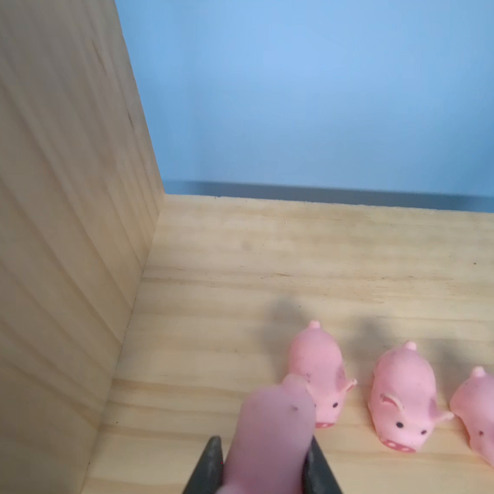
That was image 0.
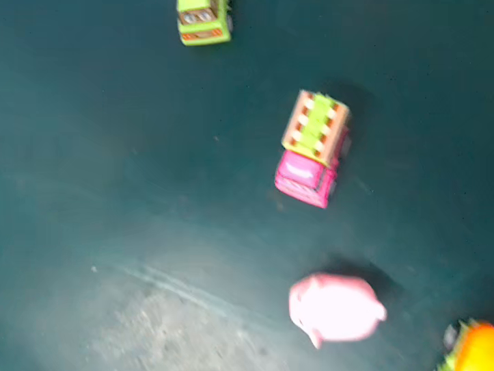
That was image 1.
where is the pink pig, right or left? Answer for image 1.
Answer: right
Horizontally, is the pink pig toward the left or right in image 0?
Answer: right
